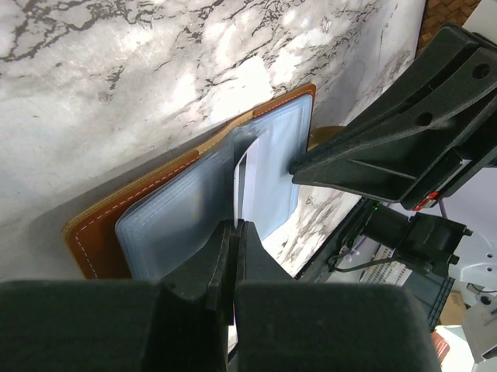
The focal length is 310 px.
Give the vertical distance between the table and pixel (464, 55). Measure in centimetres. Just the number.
6.9
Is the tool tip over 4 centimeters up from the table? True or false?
False.
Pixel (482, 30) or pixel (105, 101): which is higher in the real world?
pixel (482, 30)
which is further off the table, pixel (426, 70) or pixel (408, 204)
pixel (408, 204)
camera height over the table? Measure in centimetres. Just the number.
9.3
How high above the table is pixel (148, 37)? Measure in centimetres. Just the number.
0.0
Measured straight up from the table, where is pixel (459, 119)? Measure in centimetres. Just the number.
8.2
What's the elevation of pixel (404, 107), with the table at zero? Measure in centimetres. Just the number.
5.3
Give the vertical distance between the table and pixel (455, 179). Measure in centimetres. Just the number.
9.5
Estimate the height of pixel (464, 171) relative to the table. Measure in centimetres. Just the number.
9.8
